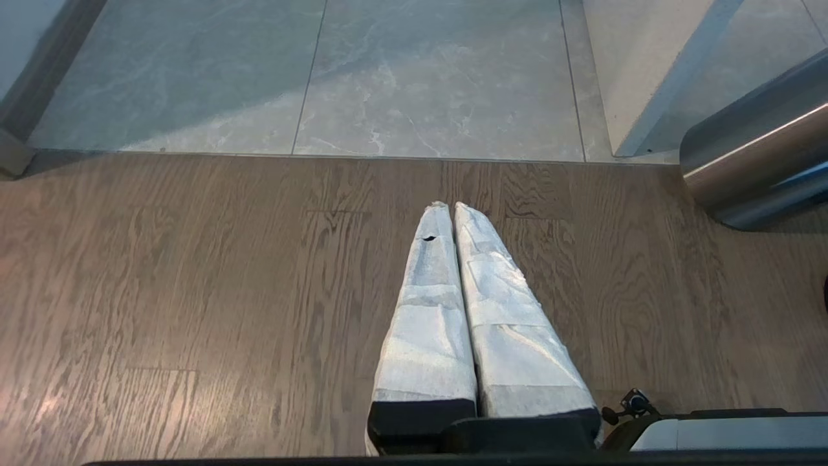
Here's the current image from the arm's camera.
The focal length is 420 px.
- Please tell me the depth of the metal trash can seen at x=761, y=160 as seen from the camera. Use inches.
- 25.6 inches
